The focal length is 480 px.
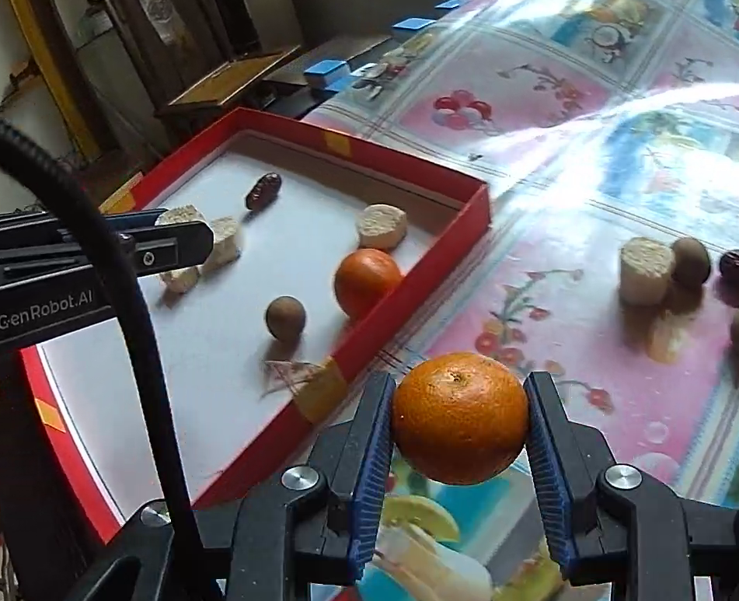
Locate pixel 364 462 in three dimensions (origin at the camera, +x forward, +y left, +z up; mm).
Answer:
(87, 2, -31)

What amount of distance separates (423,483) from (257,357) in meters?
0.11

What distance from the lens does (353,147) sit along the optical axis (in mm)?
311

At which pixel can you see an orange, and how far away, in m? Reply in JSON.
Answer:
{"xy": [459, 418], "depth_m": 0.102}

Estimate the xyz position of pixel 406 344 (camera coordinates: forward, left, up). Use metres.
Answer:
(0.231, -0.018, -0.021)

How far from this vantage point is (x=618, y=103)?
315mm

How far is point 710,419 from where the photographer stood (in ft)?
0.51

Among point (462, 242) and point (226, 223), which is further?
point (226, 223)

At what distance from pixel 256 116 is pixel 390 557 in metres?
0.35

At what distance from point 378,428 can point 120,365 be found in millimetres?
232

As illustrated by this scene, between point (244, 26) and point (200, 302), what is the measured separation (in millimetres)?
1774

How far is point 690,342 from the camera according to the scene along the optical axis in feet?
0.59

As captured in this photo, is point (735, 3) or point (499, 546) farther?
point (735, 3)

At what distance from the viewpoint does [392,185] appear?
12.02 inches

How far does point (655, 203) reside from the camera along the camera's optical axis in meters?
0.24

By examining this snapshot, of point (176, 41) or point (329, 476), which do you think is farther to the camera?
point (176, 41)

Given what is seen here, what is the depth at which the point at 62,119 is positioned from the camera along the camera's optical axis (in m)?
1.59

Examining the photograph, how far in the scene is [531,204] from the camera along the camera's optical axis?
26.9 cm
